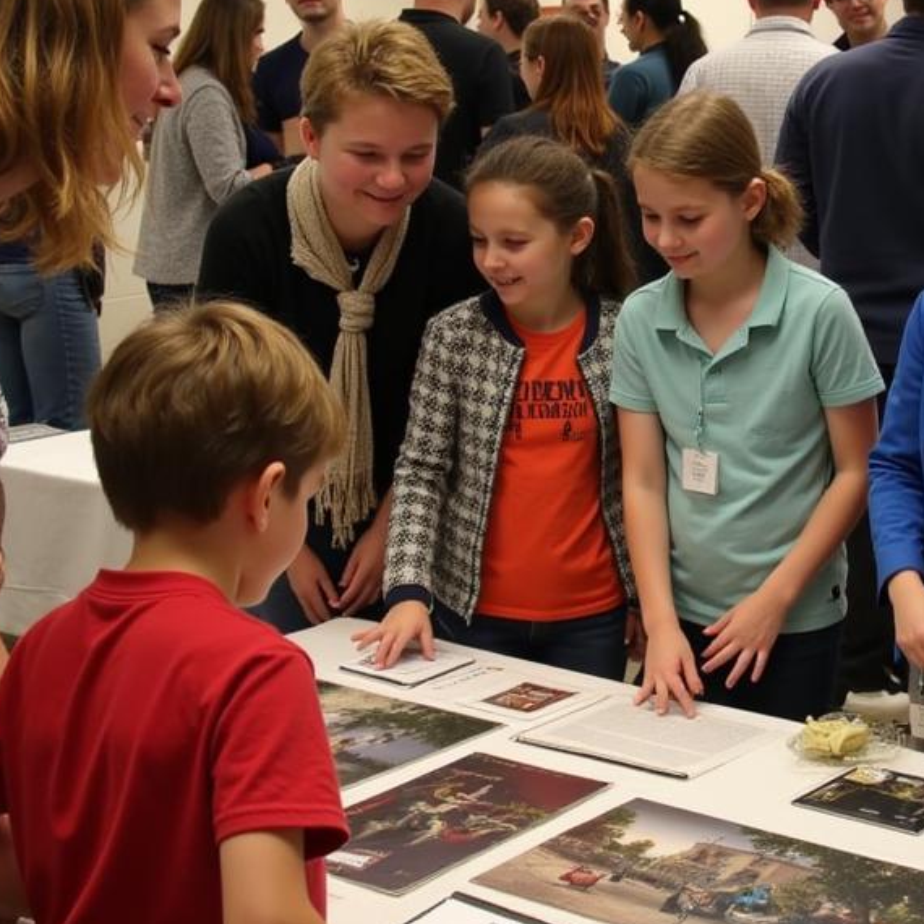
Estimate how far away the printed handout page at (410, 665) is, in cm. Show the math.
Edges: (340, 671), (475, 654)
Real size ≈ 17.7 cm
Size in pixels = √((475 − 340)² + (671 − 654)²) = 136 px
Focal length ≈ 1710 px
Depth = focal length × real size ÷ size in pixels = 1710 × 17.7 ÷ 136 = 222.6 cm
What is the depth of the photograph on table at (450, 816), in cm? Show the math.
Edges: (330, 876), (567, 773)
Real size ≈ 26.4 cm
Size in pixels = √((567 − 330)² + (876 − 773)²) = 258 px
Depth = focal length × real size ÷ size in pixels = 1710 × 26.4 ÷ 258 = 175.0 cm
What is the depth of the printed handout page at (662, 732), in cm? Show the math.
Edges: (517, 736), (776, 729)
Real size ≈ 29.7 cm
Size in pixels = √((776 − 517)² + (736 − 729)²) = 259 px
Depth = focal length × real size ÷ size in pixels = 1710 × 29.7 ÷ 259 = 196.1 cm
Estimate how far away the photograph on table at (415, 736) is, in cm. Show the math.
Edges: (318, 686), (497, 723)
Real size ≈ 21.3 cm
Size in pixels = √((497 − 318)² + (723 − 686)²) = 183 px
Depth = focal length × real size ÷ size in pixels = 1710 × 21.3 ÷ 183 = 199.0 cm
